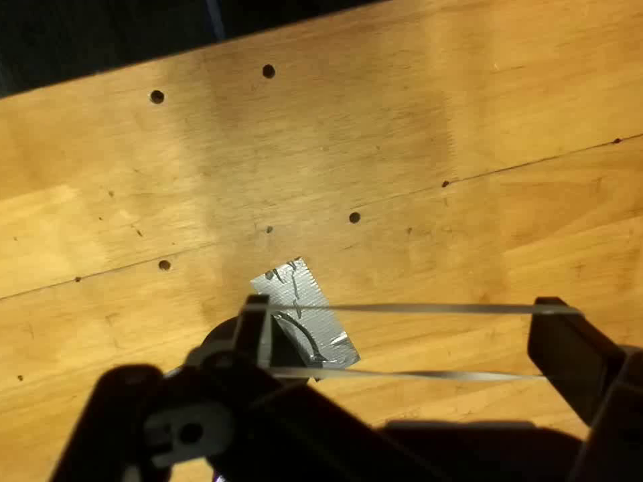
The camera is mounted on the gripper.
From the camera, how far is pixel x=13, y=266 in inches?
Answer:
Approx. 14.8 in.
Tell me how far into the scene pixel x=635, y=259 sits, measured from the camera. [inches]
Answer:
Approx. 18.1 in.
Of pixel x=3, y=276 and pixel x=599, y=276, which has the smaller depth?
Answer:
Pixel x=3, y=276.
What depth would a depth sensor at the camera report for pixel x=418, y=387 in inches?
Answer:
Approx. 19.2 in.
Looking at this photo, what's the depth of pixel x=136, y=359 in inches?
Answer:
Approx. 16.8 in.
Give me the direct distance from pixel x=599, y=276 to pixel x=13, y=266. [inches]
Answer:
Approx. 19.8 in.
In the actual world, pixel x=418, y=387 is how far from pixel x=3, y=276 in inches?
Answer:
Approx. 15.0 in.
Tell me the distance between the camera and pixel x=113, y=232. [inches]
Answer:
Approx. 14.8 in.
